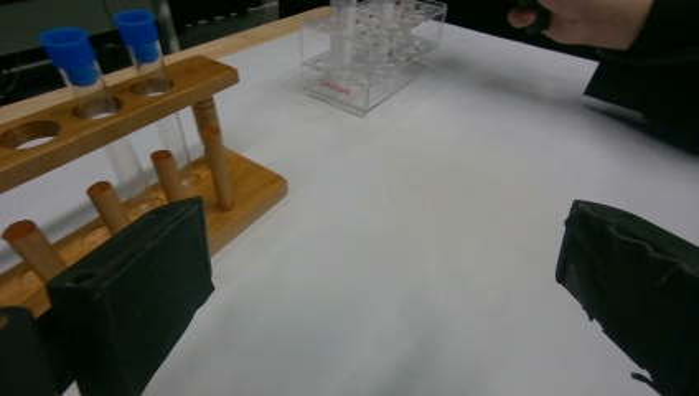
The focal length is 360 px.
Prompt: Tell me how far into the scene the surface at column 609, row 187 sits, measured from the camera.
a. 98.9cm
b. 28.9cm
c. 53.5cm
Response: b

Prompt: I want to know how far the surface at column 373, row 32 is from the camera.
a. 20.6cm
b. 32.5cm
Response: b

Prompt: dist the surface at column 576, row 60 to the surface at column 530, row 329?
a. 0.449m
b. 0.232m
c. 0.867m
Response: a

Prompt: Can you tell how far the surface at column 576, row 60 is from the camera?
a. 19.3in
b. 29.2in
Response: a

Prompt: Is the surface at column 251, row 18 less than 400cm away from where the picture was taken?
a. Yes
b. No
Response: a

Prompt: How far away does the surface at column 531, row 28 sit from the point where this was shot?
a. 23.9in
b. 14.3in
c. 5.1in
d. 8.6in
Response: b

